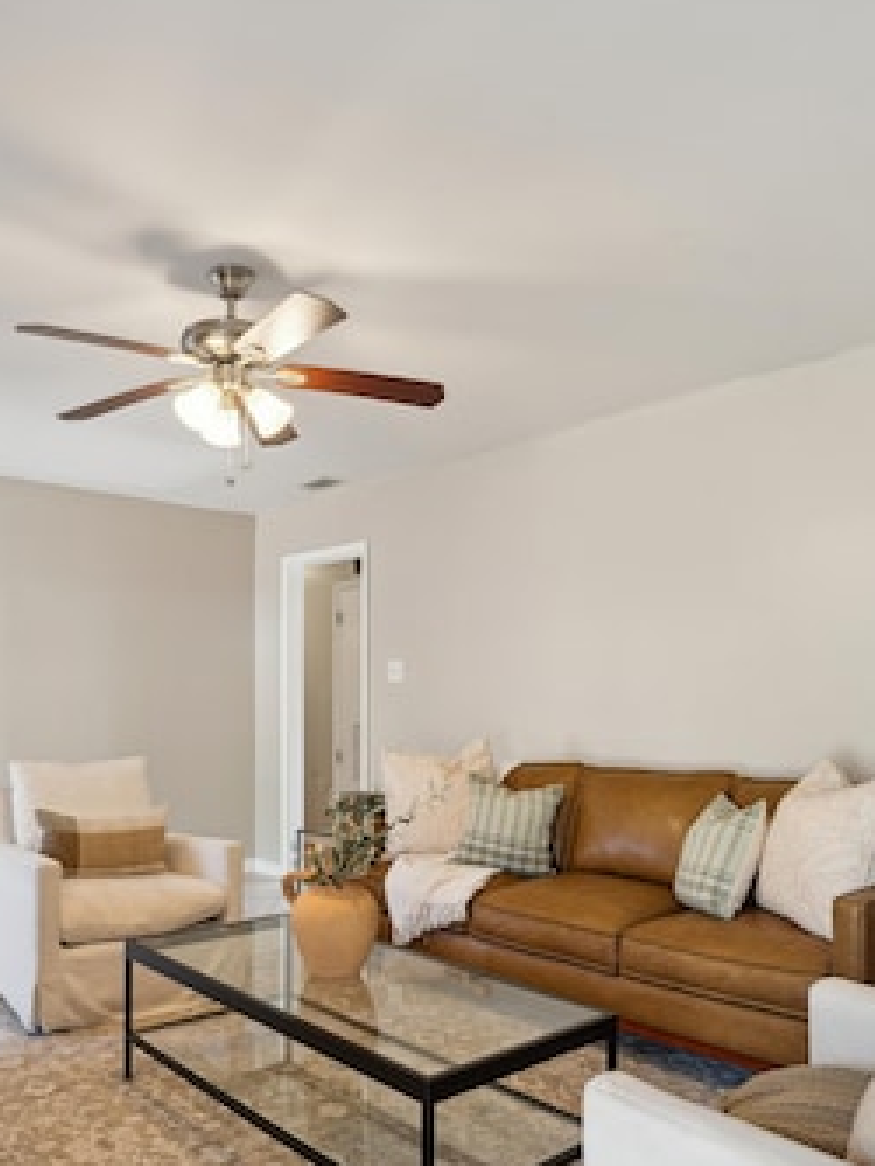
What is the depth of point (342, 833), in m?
2.686
